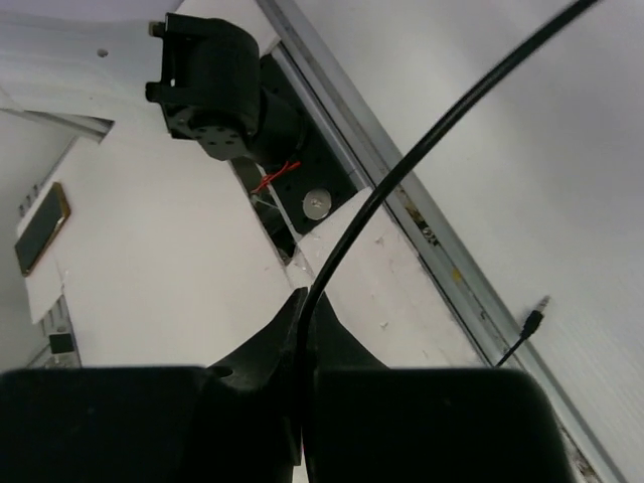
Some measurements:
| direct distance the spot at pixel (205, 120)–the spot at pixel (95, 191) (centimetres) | 41.8 |
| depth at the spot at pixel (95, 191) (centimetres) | 60.2 |
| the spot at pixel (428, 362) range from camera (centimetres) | 29.9 |
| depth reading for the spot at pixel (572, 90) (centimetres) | 26.6 |
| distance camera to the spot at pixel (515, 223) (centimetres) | 27.8 |
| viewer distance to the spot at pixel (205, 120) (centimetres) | 28.0 |
